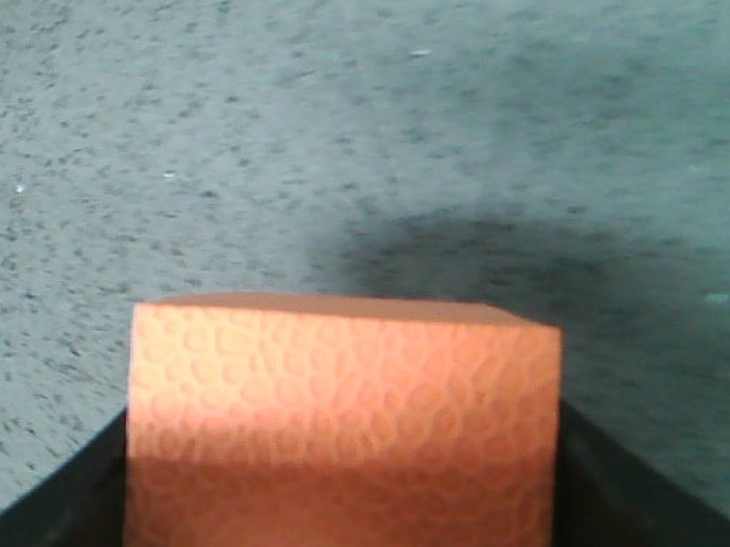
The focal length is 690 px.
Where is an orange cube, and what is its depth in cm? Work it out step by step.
Pixel: (337, 451)
Endpoints: (128, 450), (555, 450)
Size in pixels = 555 - 128 = 427 px
Physical size: about 5.3 cm
Distance = focal length * physical size / size in pixels = 690 * 5.3 / 427 = 8.6 cm
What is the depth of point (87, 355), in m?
0.220
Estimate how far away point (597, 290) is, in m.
0.197
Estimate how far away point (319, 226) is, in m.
0.213
